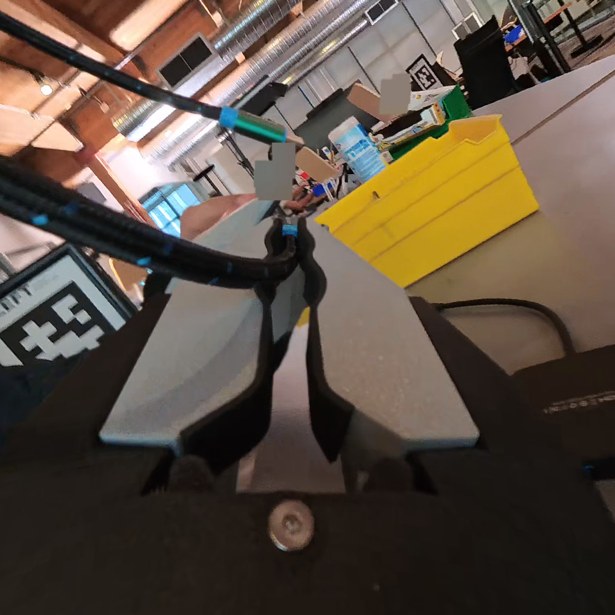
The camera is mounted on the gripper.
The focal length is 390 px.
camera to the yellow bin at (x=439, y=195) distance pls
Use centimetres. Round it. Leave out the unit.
38
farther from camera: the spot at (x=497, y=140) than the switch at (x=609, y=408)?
Yes
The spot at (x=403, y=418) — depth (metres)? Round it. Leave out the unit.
0.07
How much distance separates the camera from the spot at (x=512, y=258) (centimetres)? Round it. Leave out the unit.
35
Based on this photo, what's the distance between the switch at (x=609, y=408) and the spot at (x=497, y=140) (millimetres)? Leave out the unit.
272
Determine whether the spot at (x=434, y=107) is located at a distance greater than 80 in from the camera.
No
